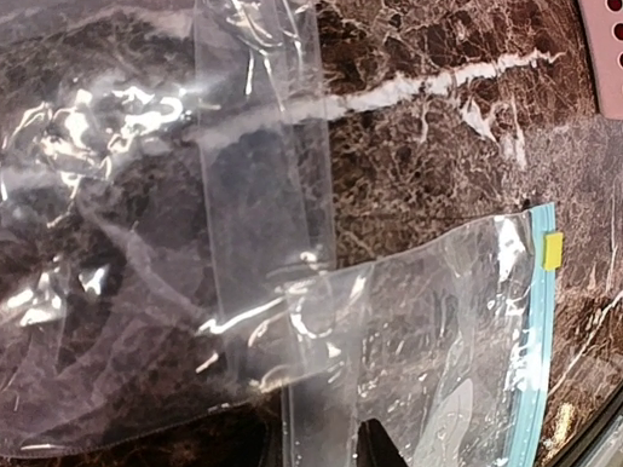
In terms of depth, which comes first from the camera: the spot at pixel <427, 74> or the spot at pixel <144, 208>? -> The spot at pixel <144, 208>.
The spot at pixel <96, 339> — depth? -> 2.8 in.
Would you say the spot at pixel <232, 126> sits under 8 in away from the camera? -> Yes.
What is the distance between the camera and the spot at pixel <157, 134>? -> 2.9 in.
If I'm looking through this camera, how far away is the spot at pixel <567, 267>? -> 6.9 in.
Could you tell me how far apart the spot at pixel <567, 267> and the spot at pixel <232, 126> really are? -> 6.8 in.
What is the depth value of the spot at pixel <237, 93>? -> 3.2 in.
